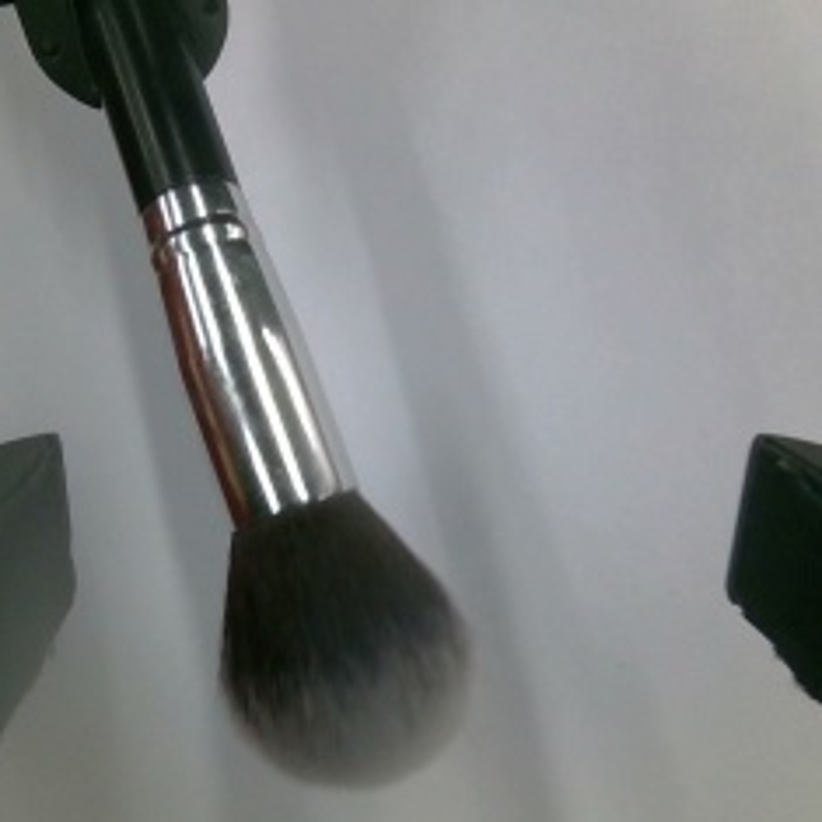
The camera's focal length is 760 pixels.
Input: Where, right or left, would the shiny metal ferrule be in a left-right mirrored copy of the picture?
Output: right
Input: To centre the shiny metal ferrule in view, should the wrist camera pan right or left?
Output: left
